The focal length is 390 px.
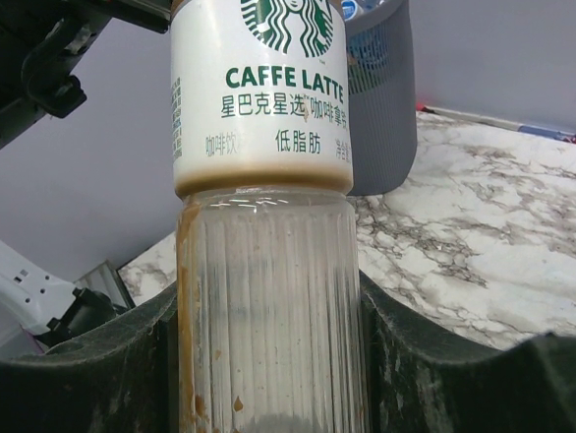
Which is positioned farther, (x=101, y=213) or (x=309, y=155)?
(x=101, y=213)

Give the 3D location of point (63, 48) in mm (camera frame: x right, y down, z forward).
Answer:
(-122, -91, 212)

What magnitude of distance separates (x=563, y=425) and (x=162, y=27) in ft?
0.715

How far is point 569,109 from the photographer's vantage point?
0.628 metres

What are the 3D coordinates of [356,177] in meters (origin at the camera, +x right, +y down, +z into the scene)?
(0.118, -0.067, 0.667)

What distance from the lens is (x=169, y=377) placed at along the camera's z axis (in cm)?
9.7

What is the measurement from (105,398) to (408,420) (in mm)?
54

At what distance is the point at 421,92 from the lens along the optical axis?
86.6 centimetres

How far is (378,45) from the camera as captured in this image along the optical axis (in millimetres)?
526

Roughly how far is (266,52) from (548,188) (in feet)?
2.010

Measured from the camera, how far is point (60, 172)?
0.704m

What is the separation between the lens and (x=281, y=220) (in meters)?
0.090

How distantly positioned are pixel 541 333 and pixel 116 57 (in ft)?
2.495

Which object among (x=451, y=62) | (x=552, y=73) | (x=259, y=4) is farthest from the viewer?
(x=451, y=62)

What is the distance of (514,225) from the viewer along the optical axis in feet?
1.750

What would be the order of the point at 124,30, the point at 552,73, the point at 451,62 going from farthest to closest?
the point at 451,62 > the point at 124,30 > the point at 552,73

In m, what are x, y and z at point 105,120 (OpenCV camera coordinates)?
(-0.334, -0.175, 0.713)

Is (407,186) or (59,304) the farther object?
(407,186)

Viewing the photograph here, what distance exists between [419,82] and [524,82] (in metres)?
0.233

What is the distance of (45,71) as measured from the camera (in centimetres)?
22.5

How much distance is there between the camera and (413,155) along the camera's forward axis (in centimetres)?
69.6

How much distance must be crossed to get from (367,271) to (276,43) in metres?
0.497

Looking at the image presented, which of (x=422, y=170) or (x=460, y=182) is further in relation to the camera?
(x=422, y=170)
